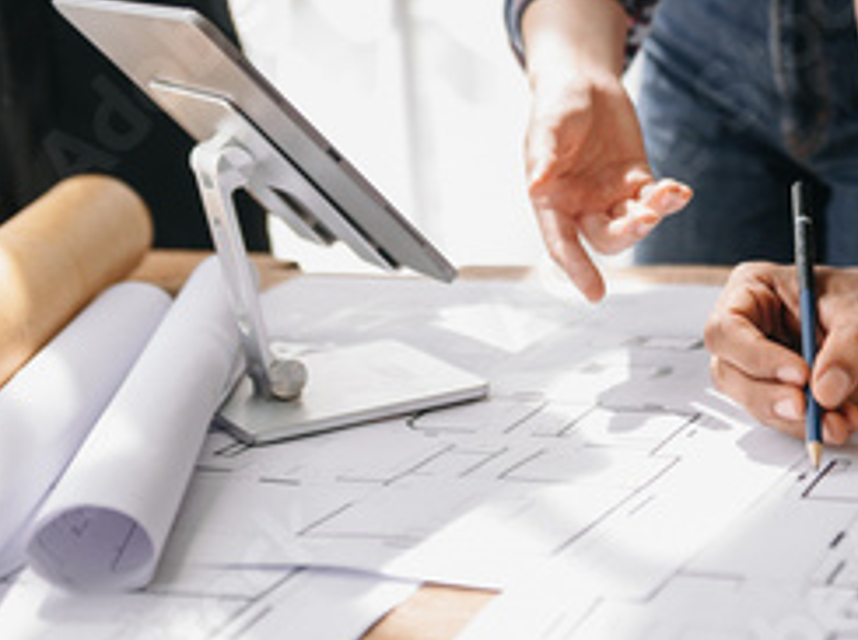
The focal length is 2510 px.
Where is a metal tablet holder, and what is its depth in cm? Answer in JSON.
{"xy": [271, 368], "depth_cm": 143.8}
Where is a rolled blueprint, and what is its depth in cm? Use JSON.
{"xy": [141, 449], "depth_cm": 127.0}
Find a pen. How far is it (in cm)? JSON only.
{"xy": [807, 323], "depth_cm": 136.2}
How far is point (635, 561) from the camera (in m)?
1.210
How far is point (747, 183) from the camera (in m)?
1.954
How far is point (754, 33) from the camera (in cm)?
192.8
